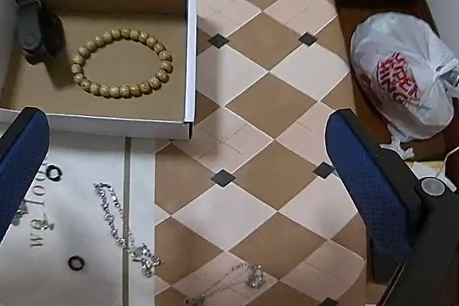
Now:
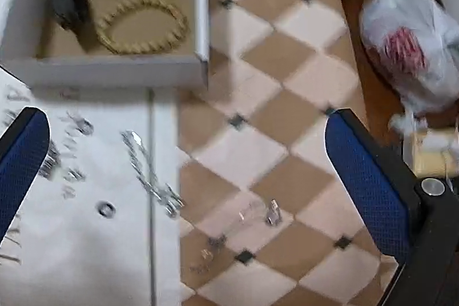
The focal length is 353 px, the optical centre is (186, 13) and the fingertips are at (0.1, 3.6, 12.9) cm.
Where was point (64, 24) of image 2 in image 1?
[31, 59]
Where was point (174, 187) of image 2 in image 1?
[150, 245]
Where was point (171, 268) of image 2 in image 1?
out of view
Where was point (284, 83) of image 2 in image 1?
[276, 136]
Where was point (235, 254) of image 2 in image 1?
out of view
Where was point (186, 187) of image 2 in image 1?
[163, 246]
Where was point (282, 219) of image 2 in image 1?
[265, 281]
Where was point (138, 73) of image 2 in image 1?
[114, 123]
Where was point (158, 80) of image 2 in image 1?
[136, 131]
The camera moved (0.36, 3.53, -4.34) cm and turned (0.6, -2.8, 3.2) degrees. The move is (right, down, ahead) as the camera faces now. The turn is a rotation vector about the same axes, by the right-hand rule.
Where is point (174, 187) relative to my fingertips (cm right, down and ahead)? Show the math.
In image 1: (150, 245)
Lens distortion: too large to triangulate
Depth by eye: about 26.7 cm
Right of the camera: about -0.9 cm
Down from the camera: about 14.4 cm
From the fingertips = (right, down, depth) - fingertips = (-0.9, 14.4, 26.7) - (0.1, 3.6, 12.9) = (-1.0, 10.8, 13.8) cm
Between the fingers? no
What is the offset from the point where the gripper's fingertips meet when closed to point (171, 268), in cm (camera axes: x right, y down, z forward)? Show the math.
In image 1: out of view, so can't triangulate
Depth by eye: about 23.1 cm
Right of the camera: about -1.2 cm
Down from the camera: about 20.6 cm
From the fingertips = (right, down, depth) - fingertips = (-1.2, 20.6, 23.1) - (0.1, 3.6, 12.9) = (-1.3, 17.0, 10.2) cm
Between the fingers? no
